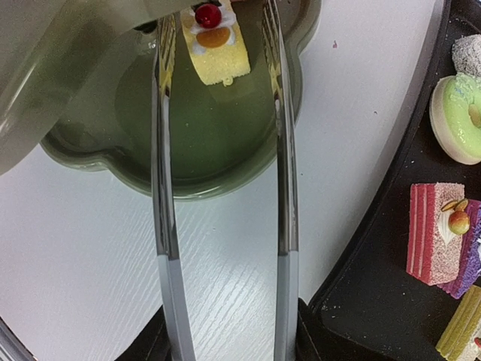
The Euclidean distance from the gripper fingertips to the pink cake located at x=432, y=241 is 5 inches.
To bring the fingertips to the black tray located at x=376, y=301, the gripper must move 4 inches right, 2 inches down and 2 inches forward.
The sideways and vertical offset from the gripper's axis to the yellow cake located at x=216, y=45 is 0 inches left and 4 inches up.
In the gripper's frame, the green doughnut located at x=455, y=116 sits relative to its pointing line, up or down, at 3 inches up.
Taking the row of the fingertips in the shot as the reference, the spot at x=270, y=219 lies above it.
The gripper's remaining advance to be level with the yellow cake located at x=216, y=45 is 4 inches.
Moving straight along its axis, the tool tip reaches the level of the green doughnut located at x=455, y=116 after 3 inches.
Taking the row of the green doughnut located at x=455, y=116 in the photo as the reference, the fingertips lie below it.
